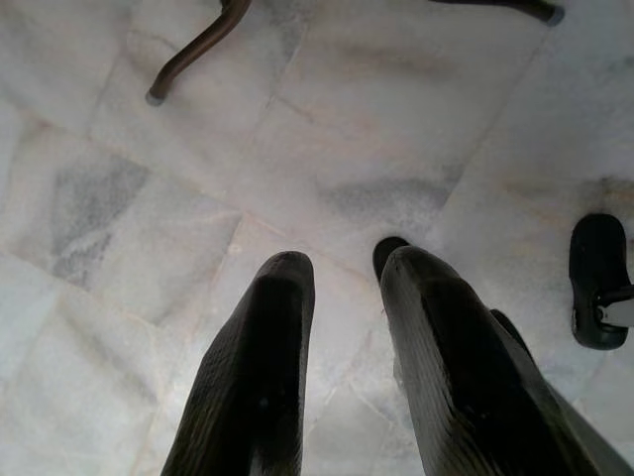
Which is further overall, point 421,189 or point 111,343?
point 111,343

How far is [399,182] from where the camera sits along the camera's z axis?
64.4 cm

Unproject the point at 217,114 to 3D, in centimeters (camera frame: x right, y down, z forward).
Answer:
(-17.4, -21.0, 68.2)

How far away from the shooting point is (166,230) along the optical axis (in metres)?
0.705

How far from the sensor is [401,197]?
0.644 m

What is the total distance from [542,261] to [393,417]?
344 millimetres

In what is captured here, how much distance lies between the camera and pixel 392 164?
2.111 feet

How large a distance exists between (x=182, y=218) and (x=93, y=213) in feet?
0.568

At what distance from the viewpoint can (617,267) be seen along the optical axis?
1.932 ft

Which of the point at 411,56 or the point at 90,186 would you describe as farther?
the point at 90,186

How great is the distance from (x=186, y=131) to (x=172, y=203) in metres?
0.126

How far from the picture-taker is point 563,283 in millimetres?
623

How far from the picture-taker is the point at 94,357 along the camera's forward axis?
74.0 cm

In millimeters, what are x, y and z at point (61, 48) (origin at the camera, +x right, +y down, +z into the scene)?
(-476, -352, 740)

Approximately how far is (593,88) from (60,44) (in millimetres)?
907

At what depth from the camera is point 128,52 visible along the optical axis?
2.329 feet

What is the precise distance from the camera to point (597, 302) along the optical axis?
23.30 inches

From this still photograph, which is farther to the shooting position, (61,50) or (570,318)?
(61,50)

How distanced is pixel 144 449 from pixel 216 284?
0.340 metres

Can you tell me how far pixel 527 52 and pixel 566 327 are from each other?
426 mm

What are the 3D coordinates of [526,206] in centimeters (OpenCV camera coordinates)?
(31.6, -5.0, 62.2)
